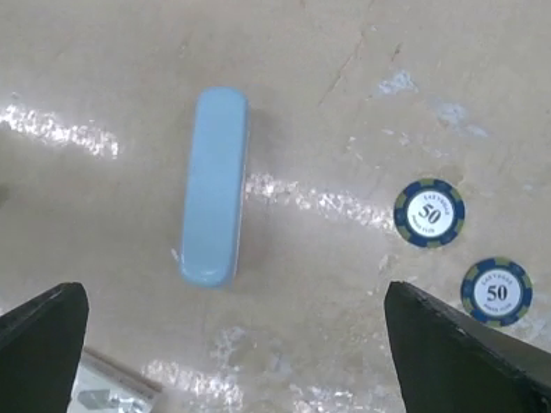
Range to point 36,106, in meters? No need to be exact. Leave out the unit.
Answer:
0.32
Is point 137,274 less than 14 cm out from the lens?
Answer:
No.
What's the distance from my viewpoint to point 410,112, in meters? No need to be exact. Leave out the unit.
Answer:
0.32
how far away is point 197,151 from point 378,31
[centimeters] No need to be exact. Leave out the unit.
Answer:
13
